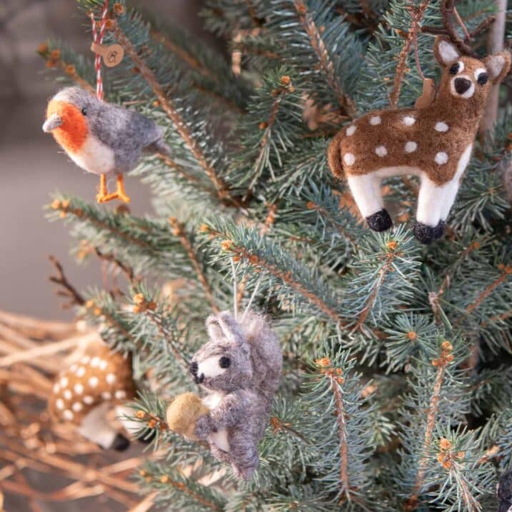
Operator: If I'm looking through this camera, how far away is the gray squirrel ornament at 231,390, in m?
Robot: around 0.475 m
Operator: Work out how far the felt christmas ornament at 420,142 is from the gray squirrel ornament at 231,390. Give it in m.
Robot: around 0.148 m
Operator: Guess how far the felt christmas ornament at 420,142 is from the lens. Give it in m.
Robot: around 0.469 m
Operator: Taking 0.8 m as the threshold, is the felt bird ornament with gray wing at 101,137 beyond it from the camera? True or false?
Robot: false
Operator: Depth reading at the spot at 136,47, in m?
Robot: around 0.526 m
